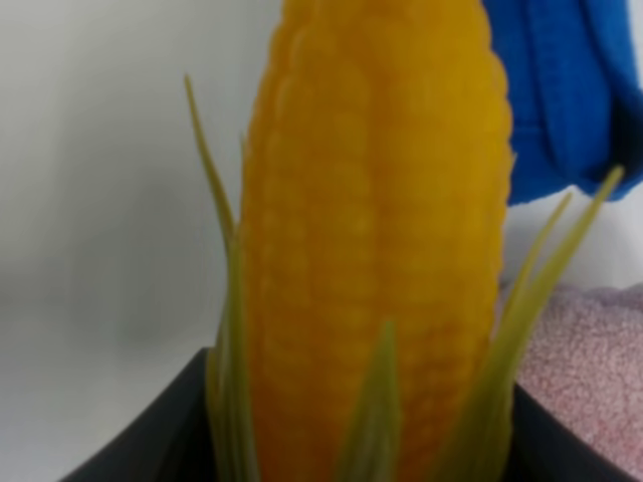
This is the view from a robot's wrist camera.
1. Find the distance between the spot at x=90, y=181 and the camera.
16.0 cm
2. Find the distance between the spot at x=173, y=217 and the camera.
17.1 cm
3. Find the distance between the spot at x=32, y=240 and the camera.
15.3 cm
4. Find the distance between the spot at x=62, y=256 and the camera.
15.6 cm
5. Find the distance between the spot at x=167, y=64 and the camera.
17.0 cm
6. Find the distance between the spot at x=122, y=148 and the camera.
16.4 cm
